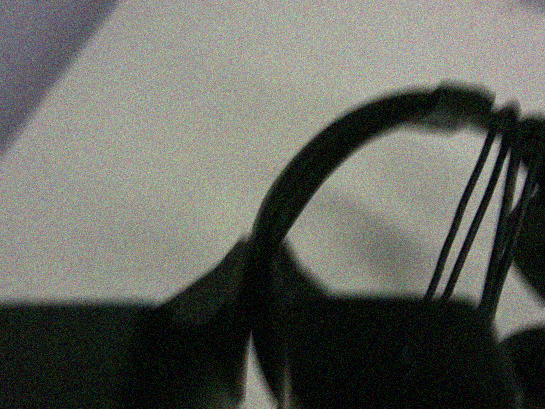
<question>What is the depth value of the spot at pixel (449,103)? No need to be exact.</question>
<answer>13 centimetres</answer>
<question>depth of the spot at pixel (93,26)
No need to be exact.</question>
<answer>42 centimetres</answer>
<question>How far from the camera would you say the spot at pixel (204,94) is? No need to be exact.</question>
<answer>39 centimetres</answer>
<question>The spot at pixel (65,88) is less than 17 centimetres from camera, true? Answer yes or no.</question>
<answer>no</answer>
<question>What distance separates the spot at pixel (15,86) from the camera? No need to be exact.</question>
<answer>38 centimetres</answer>
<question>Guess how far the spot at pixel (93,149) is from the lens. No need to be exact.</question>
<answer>38 centimetres</answer>
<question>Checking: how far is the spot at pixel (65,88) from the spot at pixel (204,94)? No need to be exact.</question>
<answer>17 centimetres</answer>
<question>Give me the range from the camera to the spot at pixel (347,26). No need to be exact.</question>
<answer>40 centimetres</answer>
